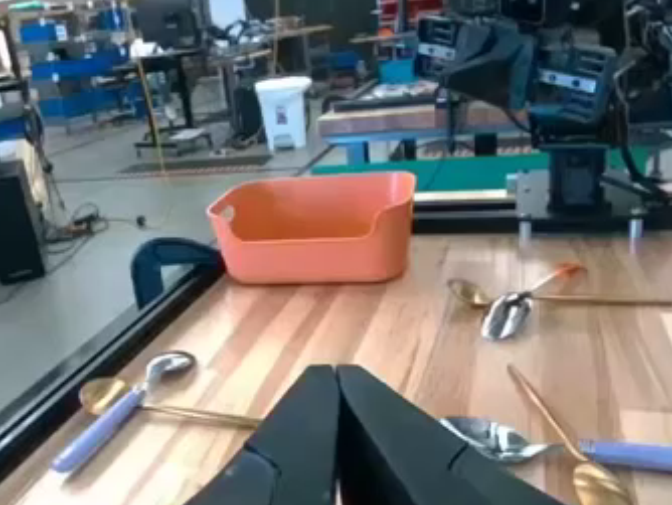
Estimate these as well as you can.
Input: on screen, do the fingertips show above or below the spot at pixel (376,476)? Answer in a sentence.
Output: In the image, the fingertips are above the spot at pixel (376,476).
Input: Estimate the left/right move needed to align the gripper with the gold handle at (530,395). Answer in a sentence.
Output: Lining my fingers up with the gold handle at (530,395) takes a sideways move of 15.4 cm right.
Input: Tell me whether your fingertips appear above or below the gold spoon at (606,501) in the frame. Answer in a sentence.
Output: In the frame, the fingertips are above the gold spoon at (606,501).
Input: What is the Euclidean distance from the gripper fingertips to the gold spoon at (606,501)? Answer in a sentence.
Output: From the fingertips, the distance to the gold spoon at (606,501) comes to 28.3 cm.
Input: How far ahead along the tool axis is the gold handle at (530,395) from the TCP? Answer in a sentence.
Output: The forward offset of the gold handle at (530,395) from the gripper's fingertips along the gripper's axis is 27.8 cm.
